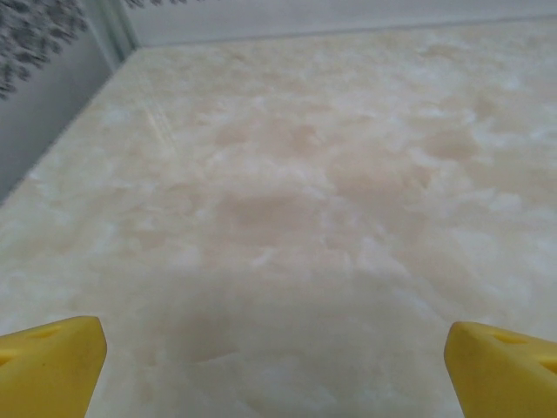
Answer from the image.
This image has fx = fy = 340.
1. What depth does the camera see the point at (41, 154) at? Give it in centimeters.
35.8 cm, roughly.
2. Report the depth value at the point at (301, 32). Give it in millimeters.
Roughly 435 mm from the viewpoint.
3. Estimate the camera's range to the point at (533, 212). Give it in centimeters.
About 20.3 cm.
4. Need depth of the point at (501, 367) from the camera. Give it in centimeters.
It's about 7.3 cm away.
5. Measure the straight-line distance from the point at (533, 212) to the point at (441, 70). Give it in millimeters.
The distance is about 175 mm.
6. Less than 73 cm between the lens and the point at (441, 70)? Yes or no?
yes
